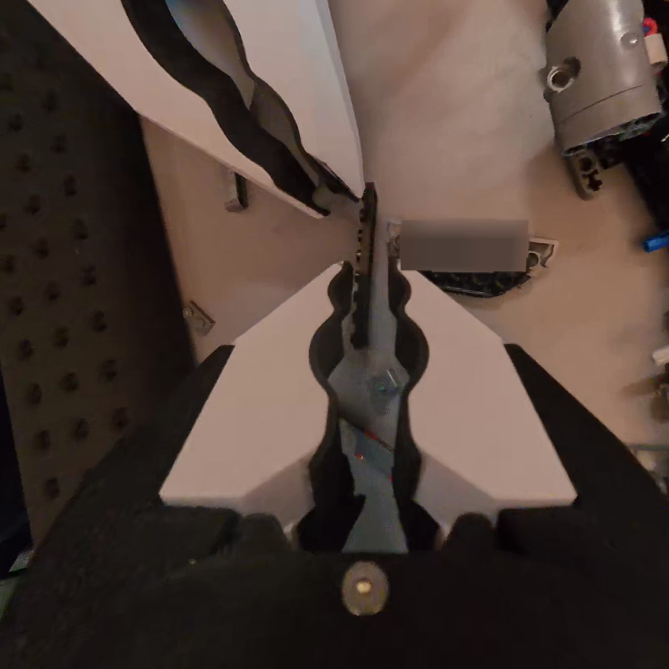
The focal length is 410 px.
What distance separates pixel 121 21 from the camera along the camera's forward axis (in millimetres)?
102

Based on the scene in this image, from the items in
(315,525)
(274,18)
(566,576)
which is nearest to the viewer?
(566,576)

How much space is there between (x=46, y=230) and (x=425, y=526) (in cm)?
21.4

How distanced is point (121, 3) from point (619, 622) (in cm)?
15.1

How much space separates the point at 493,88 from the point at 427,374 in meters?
0.130

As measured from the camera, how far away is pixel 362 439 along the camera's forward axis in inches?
6.58

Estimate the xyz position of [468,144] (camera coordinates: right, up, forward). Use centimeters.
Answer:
(5.4, 7.6, 15.4)

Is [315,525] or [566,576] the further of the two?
[315,525]

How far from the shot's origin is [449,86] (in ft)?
0.509

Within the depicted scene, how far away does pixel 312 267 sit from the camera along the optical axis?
17.9 centimetres

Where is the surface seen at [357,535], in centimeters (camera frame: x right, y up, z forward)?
(1.1, -8.2, 17.6)

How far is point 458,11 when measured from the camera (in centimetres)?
15.2

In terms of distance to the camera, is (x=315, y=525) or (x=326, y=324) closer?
(x=326, y=324)

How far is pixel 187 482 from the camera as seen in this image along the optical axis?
0.070 metres

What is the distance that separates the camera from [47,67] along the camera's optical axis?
0.201m

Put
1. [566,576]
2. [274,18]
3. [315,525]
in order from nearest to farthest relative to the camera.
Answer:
[566,576] < [274,18] < [315,525]

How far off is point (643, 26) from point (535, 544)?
136mm

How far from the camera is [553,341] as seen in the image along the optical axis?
0.480 feet

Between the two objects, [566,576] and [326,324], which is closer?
[566,576]

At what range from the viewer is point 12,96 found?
20.9cm

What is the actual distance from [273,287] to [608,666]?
16.3cm

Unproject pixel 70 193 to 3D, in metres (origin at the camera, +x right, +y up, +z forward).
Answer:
(-0.120, 0.066, 0.197)

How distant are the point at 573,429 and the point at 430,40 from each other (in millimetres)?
162
